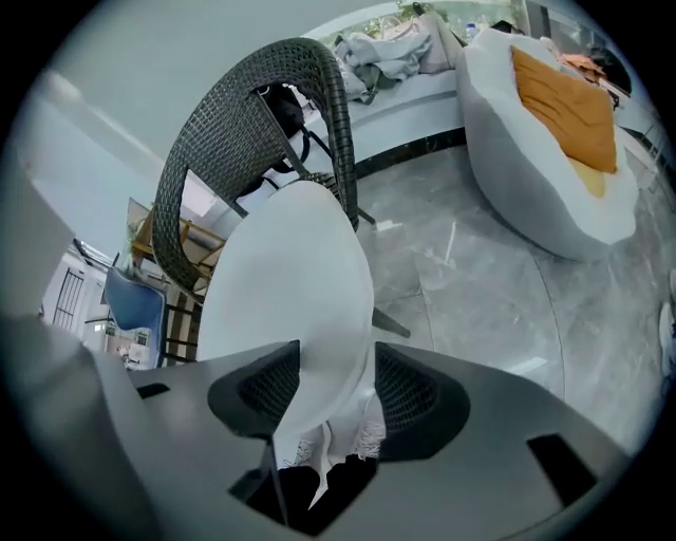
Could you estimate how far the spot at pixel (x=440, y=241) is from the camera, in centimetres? 47.6 centimetres
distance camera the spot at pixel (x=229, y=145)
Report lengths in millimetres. 288 millimetres
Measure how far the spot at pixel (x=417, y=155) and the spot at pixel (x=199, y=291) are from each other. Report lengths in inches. 69.6 inches
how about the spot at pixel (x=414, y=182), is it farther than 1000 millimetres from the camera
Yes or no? No
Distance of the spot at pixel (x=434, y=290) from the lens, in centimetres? 43.3 centimetres
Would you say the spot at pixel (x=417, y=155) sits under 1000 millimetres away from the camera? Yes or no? Yes
